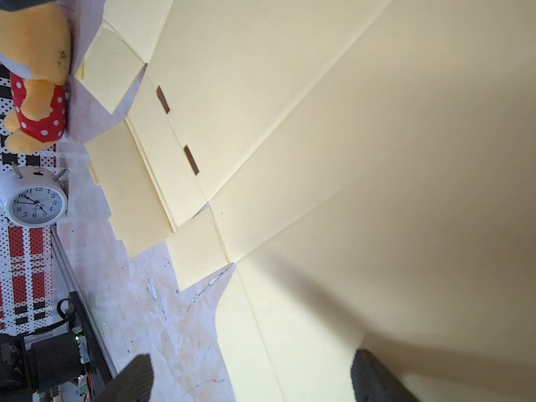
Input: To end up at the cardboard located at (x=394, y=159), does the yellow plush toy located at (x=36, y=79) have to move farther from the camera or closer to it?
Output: Closer
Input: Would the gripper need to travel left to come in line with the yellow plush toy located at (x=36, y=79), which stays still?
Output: Yep
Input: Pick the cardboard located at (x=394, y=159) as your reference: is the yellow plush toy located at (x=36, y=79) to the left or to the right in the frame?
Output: Left
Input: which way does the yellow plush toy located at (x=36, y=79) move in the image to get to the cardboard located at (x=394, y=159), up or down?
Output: Down
